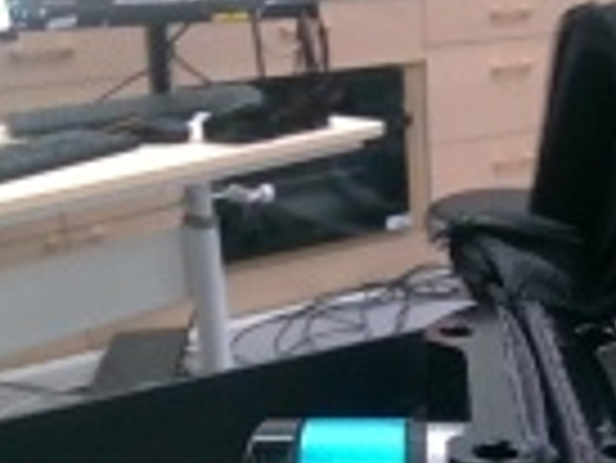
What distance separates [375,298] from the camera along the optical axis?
2674 mm

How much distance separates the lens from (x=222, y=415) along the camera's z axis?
0.14 meters

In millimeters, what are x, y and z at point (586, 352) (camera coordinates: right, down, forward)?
(30, 13, 103)

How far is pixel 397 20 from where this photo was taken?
265.5 cm

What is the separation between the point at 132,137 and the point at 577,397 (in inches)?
57.00

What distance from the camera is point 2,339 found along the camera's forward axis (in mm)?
1683

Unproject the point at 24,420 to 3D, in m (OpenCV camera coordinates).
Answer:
(-0.036, 0.025, 0.129)

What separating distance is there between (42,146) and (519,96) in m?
1.77

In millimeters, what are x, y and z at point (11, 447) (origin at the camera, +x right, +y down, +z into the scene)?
(-38, 28, 128)

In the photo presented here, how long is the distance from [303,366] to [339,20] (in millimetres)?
2499

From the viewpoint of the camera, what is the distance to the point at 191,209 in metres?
1.85

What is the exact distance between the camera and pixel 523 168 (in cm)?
292.5

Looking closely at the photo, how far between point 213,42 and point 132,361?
2.451ft

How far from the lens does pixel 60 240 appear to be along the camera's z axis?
7.452 ft

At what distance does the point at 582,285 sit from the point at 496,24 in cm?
278.4

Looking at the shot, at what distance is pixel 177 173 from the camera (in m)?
1.36

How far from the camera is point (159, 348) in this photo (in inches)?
91.53

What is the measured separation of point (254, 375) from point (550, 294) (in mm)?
45
